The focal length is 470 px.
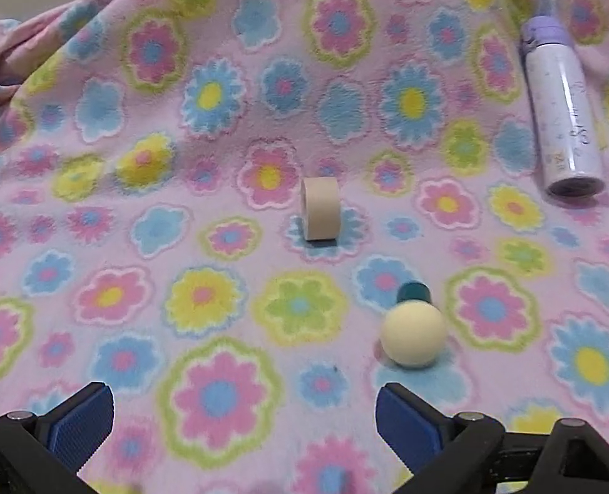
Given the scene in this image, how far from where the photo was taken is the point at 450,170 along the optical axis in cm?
43.1

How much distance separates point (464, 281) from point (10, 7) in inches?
21.78

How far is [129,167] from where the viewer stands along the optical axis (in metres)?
0.398

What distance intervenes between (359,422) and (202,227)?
0.709 ft

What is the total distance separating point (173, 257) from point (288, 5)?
25.6 cm

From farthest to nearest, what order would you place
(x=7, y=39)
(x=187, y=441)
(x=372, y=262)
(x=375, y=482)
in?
(x=7, y=39)
(x=372, y=262)
(x=187, y=441)
(x=375, y=482)

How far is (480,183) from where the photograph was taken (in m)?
0.423

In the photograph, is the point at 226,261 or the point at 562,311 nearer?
the point at 562,311

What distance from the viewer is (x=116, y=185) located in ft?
1.313

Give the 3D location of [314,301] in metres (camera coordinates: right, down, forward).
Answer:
(0.007, 0.036, 0.311)

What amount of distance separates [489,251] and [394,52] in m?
0.205

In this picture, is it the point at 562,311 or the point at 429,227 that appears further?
the point at 429,227

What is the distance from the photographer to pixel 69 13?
400 mm

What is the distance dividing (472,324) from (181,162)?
282mm

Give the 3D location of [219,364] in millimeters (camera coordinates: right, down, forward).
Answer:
(-49, 69, 263)

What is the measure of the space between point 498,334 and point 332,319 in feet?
0.357

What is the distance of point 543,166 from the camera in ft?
1.338

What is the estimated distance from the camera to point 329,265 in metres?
0.343

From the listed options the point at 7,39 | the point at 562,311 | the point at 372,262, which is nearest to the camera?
the point at 562,311

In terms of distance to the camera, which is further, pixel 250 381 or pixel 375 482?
pixel 250 381

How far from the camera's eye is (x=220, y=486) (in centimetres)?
20.2

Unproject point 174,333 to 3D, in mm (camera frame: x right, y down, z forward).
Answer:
(-81, 54, 283)

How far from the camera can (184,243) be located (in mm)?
360
